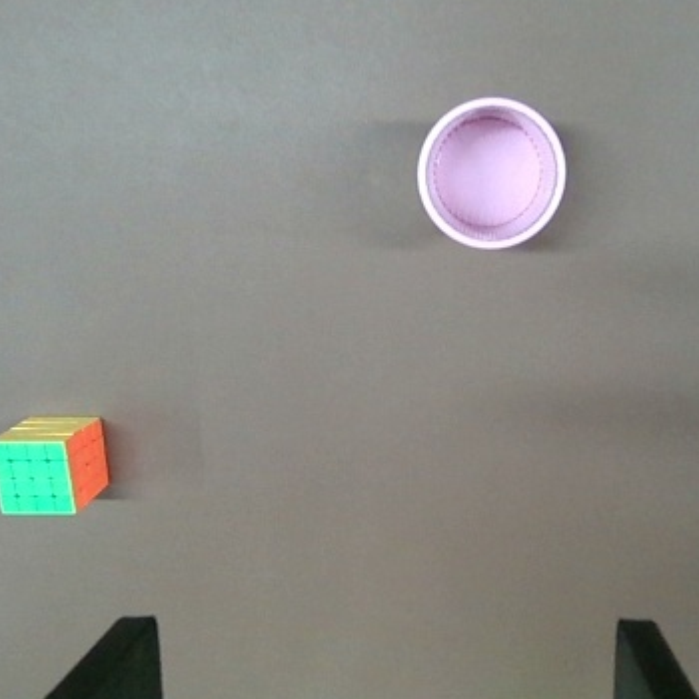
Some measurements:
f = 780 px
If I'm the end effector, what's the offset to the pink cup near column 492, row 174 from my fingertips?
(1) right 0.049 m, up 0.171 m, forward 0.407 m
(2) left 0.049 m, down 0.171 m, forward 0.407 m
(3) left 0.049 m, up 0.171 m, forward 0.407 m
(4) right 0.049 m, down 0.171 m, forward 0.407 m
1
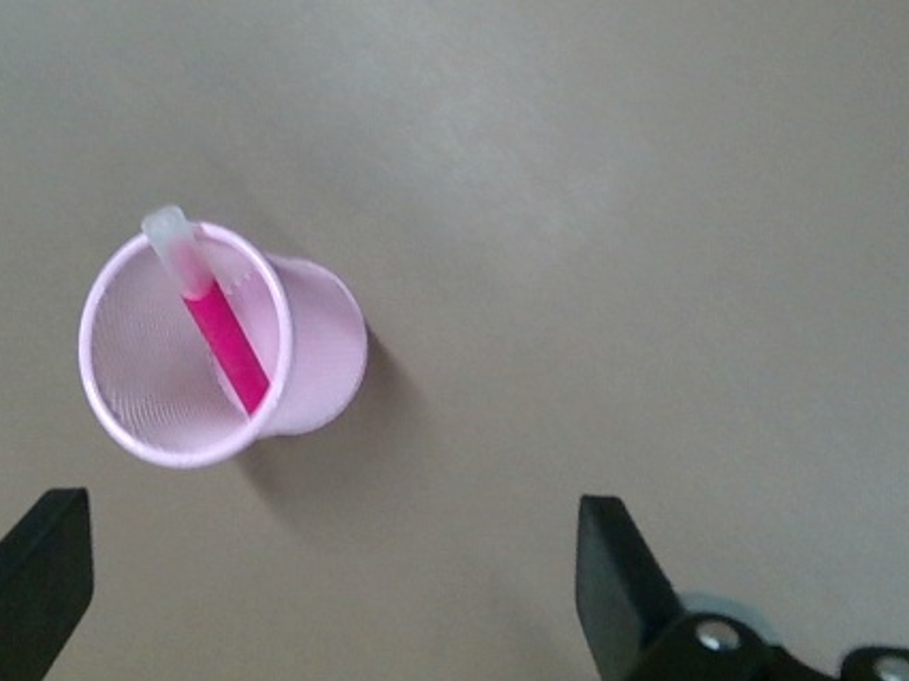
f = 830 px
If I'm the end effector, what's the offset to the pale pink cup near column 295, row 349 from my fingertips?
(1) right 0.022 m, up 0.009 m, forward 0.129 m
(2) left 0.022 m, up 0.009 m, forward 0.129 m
2
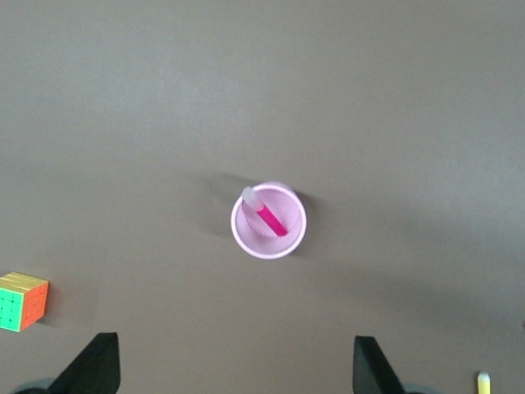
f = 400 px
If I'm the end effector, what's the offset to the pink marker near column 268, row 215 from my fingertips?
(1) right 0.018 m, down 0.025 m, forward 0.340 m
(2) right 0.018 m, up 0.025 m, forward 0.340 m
2
